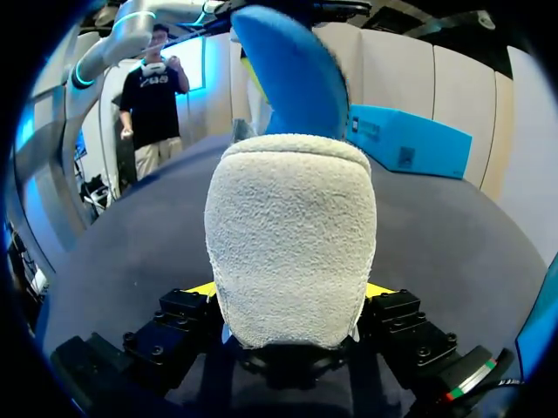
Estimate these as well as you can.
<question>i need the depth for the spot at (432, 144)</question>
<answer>31.9 centimetres</answer>
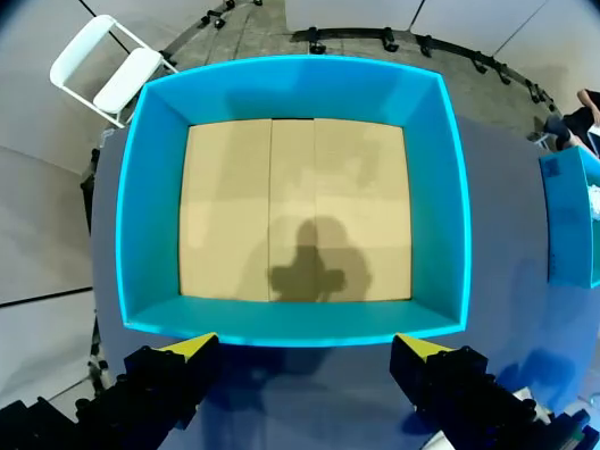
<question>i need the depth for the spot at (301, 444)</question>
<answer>30.7 centimetres</answer>
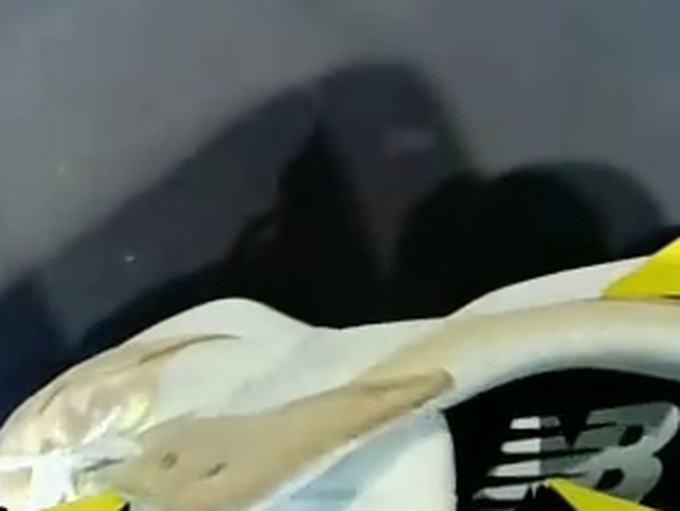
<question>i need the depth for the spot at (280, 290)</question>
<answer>18.6 centimetres</answer>
